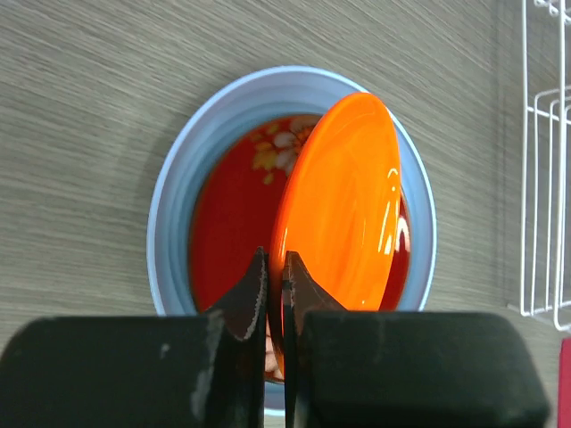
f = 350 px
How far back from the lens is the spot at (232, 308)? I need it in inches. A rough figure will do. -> 3 inches
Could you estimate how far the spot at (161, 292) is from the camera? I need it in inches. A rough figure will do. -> 6 inches
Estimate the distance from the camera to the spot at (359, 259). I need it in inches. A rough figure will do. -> 8 inches
